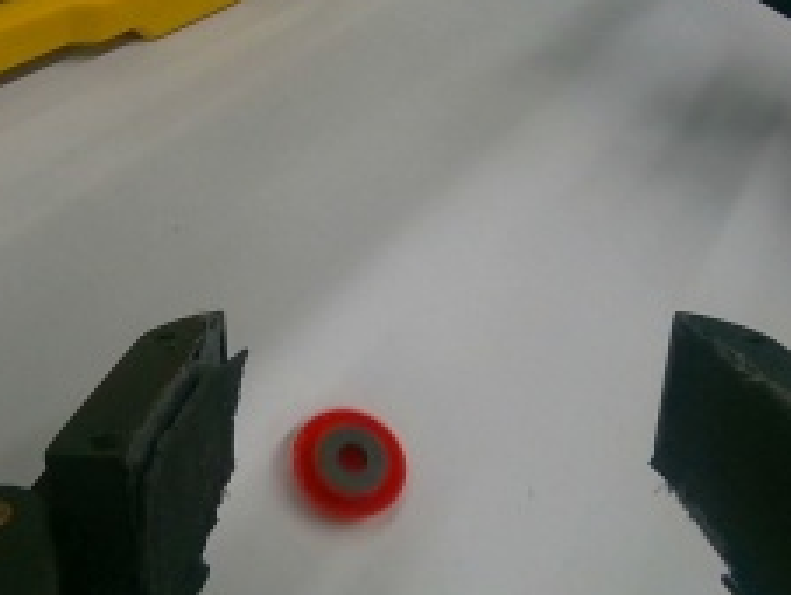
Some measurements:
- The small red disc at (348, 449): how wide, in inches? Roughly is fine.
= 1
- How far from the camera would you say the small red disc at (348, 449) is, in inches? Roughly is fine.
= 8
